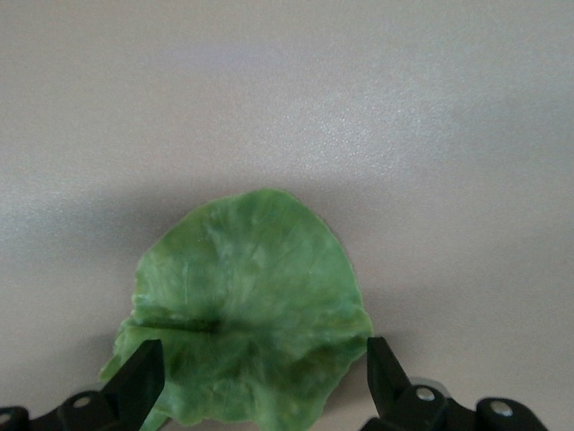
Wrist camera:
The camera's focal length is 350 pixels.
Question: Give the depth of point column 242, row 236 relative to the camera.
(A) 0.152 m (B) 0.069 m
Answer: (A)

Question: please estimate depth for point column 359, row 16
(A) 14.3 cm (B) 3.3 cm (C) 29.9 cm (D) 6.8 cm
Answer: (A)

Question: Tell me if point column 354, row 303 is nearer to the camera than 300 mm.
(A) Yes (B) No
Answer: (A)

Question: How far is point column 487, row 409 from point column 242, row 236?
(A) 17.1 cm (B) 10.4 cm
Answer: (B)

